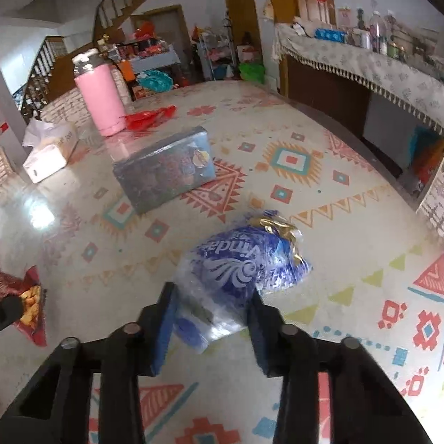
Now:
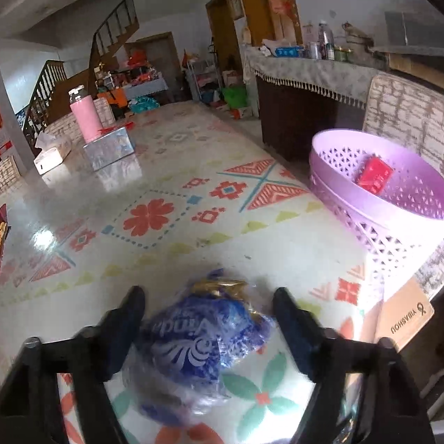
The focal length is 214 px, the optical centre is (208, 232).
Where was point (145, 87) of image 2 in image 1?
[154, 60]
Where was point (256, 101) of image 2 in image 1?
[275, 79]
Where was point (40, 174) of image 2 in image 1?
[35, 183]
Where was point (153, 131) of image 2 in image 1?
[223, 129]
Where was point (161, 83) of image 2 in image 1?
[172, 56]
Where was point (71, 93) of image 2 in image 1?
[78, 62]
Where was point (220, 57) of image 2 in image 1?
[234, 31]
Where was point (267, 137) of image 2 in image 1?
hidden
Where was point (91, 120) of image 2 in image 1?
[109, 102]
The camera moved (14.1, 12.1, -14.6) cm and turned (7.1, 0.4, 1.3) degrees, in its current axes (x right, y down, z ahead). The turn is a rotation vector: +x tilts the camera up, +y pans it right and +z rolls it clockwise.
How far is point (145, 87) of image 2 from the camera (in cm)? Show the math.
Same point in image 1: (154, 60)
Lens distortion: too large to triangulate
Depth by eye ≈ 234.7 cm
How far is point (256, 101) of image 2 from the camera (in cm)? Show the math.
Same point in image 1: (275, 79)
Lens distortion: too large to triangulate
Depth by eye ≈ 250.2 cm
